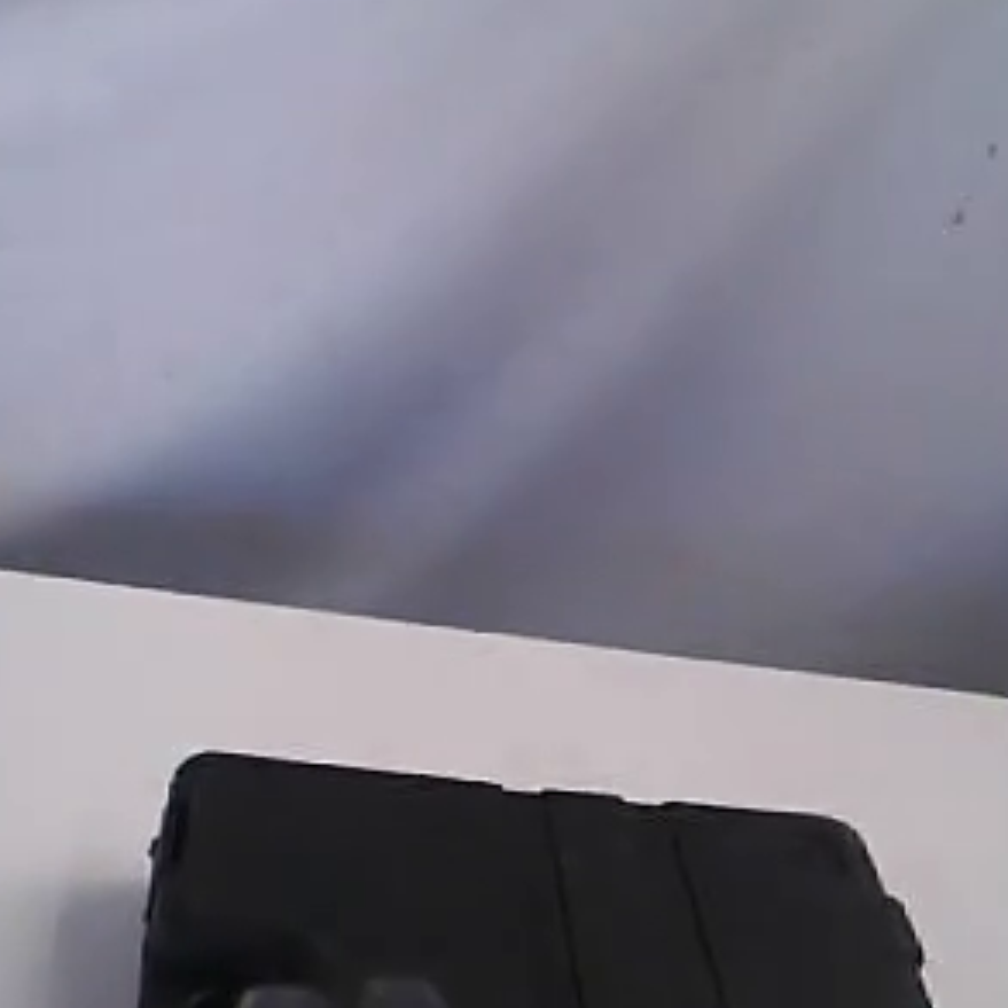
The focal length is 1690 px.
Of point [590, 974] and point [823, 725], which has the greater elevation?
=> point [590, 974]
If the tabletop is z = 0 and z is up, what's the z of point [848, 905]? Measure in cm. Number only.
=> 5.4
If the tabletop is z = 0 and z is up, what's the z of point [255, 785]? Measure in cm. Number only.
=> 5.7
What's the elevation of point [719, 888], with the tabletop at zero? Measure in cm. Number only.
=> 5.5
